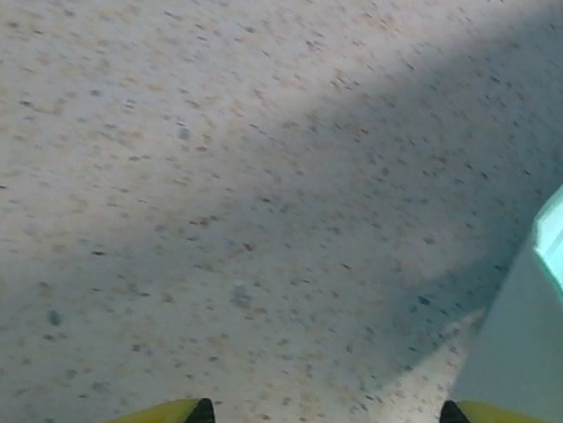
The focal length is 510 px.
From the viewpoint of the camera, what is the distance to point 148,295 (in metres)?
0.185

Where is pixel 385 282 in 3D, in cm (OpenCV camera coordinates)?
(4.2, 2.8, 20.0)

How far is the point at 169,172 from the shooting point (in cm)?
20.5

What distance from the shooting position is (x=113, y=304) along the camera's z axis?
182 millimetres

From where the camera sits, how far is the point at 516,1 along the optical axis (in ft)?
0.899

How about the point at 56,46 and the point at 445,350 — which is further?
the point at 56,46

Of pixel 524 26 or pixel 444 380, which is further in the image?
pixel 524 26

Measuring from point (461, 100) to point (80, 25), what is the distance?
0.569ft

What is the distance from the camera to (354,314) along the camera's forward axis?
19.3 cm

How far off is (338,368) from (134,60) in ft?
0.497

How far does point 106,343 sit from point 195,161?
77 mm

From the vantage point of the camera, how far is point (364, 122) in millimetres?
228

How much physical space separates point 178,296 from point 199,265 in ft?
0.046

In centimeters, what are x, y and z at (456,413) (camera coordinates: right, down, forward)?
(2.9, 3.3, 8.1)

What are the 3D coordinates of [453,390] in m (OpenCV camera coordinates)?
(0.064, 0.067, 0.182)

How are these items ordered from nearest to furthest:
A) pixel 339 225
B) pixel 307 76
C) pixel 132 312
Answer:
1. pixel 132 312
2. pixel 339 225
3. pixel 307 76

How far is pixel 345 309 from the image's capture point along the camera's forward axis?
0.193 metres

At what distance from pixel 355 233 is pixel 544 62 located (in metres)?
0.148

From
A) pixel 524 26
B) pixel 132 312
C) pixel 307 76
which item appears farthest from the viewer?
pixel 524 26

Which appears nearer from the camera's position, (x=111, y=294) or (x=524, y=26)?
(x=111, y=294)

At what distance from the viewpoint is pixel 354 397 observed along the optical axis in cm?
18.1

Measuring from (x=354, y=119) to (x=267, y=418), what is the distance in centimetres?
13.0

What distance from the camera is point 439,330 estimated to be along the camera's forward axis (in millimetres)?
195
